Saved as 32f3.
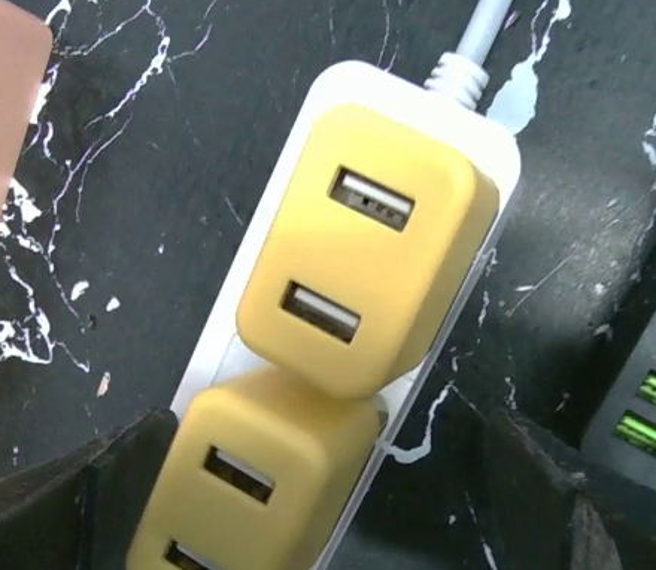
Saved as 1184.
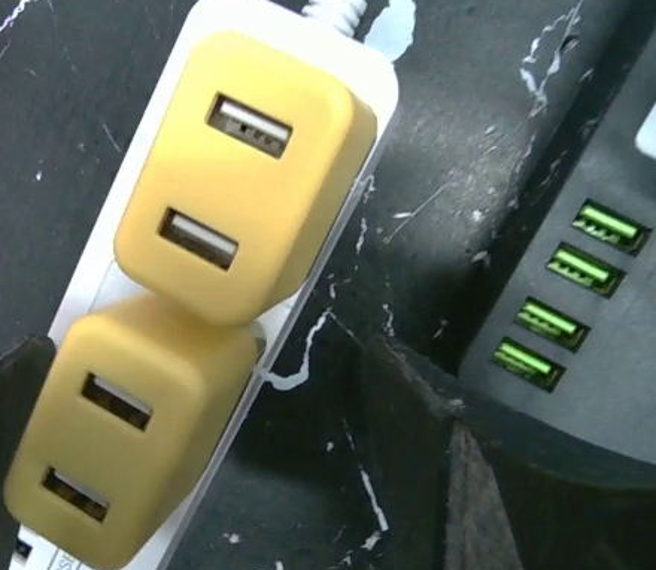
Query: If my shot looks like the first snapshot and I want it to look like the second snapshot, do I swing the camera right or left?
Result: right
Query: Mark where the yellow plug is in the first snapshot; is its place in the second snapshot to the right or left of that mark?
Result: left
